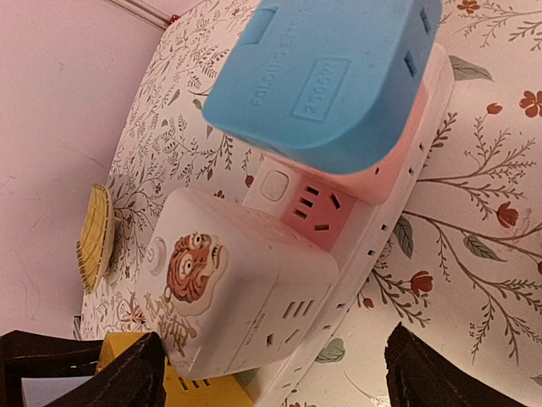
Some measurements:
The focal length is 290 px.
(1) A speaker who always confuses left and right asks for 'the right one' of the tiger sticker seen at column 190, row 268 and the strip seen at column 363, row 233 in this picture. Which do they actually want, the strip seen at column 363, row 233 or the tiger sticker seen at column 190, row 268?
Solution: the tiger sticker
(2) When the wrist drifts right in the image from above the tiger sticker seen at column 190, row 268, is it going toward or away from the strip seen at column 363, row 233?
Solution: toward
